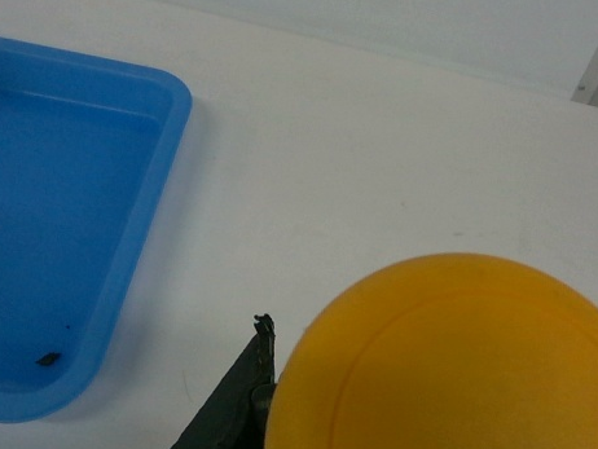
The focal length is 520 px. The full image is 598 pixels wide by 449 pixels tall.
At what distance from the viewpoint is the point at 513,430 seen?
2.42 inches

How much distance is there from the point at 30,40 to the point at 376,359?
461 millimetres

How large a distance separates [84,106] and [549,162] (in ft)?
1.254

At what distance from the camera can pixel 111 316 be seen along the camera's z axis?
0.880 ft

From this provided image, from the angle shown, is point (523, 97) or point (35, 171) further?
point (523, 97)

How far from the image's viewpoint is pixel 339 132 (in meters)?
0.424

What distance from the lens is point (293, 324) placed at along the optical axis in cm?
31.4

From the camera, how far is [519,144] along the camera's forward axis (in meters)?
0.453

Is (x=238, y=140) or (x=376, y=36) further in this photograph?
(x=376, y=36)

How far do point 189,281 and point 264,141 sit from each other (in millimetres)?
135

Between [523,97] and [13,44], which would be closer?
[13,44]

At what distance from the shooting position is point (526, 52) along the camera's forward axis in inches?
19.86

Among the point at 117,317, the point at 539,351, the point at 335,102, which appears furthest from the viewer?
the point at 335,102

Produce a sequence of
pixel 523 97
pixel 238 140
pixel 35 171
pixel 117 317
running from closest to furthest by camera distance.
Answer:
1. pixel 117 317
2. pixel 35 171
3. pixel 238 140
4. pixel 523 97

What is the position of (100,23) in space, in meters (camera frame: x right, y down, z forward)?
(-0.172, -0.174, 0.460)

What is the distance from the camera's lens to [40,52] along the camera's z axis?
0.379m

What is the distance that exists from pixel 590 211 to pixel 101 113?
0.394m

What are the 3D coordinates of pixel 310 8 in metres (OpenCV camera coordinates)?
(0.010, -0.208, 0.502)

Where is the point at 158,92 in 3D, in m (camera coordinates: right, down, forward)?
(-0.102, -0.096, 0.383)

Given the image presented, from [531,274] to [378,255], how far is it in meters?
0.288

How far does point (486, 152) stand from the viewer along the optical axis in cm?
43.9

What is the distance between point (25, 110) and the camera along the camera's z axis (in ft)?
1.251

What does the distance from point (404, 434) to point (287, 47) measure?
18.16 inches
